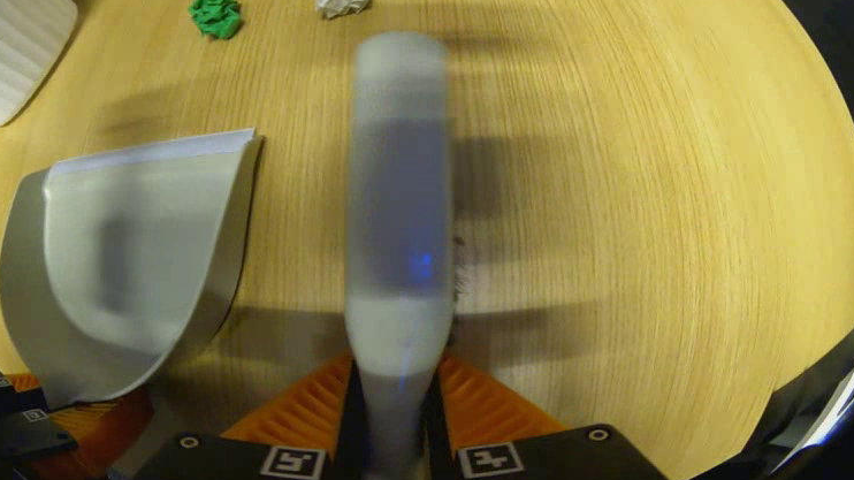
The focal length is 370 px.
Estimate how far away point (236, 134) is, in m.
0.20
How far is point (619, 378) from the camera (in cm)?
13.6
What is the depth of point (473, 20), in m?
0.20
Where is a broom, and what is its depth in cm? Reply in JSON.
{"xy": [398, 193], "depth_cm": 11.6}
